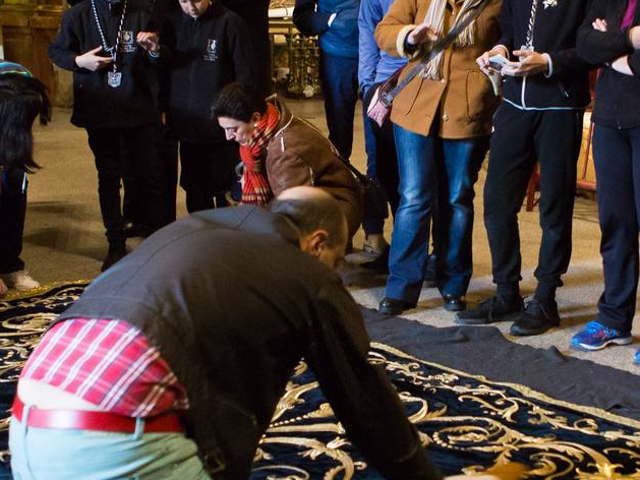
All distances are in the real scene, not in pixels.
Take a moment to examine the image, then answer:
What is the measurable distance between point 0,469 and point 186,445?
1.44m

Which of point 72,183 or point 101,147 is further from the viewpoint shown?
point 72,183

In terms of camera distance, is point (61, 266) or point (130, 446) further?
point (61, 266)

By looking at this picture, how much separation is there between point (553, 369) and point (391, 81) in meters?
1.47

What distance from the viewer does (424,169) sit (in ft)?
16.4

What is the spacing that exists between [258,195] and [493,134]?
0.98m

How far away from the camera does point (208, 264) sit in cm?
228

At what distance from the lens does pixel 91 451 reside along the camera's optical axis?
2.17 meters

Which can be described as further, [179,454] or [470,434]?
[470,434]

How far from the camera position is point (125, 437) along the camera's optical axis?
2.16 metres

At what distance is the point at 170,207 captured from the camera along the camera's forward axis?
5.97 m

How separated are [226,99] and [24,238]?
2.47m

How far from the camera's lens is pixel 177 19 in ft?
19.0

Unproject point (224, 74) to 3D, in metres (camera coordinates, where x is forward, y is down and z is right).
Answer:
(5.64, -0.77, -0.44)

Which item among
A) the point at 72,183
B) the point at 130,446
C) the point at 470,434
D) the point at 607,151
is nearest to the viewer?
the point at 130,446

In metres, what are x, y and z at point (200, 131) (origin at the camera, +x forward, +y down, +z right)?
(5.70, -0.51, -0.56)

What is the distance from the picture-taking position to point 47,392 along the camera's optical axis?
220 cm

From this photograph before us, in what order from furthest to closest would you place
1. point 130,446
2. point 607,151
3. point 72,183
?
point 72,183 → point 607,151 → point 130,446

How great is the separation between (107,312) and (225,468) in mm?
414

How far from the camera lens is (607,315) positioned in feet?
15.1

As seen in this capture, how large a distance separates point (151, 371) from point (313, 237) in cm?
53

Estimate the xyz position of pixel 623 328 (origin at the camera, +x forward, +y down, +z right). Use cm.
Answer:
(461, 34, 117)

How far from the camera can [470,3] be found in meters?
4.85
